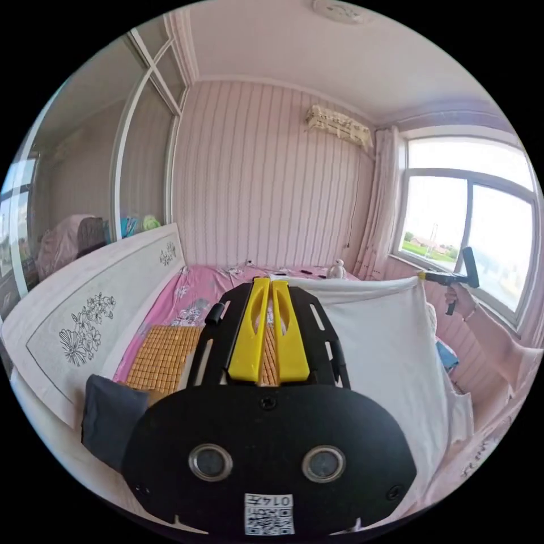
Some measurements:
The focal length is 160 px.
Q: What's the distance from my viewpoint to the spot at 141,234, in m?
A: 0.9 m
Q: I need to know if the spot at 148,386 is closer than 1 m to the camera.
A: yes
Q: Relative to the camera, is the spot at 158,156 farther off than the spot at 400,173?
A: no
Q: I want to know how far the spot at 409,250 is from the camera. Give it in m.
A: 2.0 m
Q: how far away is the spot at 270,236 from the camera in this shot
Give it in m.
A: 2.2 m
